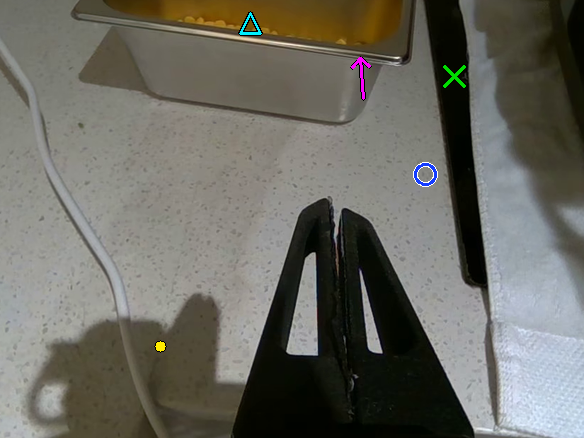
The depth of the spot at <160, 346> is 287 mm.
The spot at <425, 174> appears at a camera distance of 393 mm.
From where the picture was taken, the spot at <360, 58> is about 329 mm away.
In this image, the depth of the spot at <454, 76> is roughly 468 mm.
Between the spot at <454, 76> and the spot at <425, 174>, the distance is 139 mm.
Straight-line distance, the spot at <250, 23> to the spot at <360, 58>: 186 mm.
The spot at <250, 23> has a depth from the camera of 469 mm.
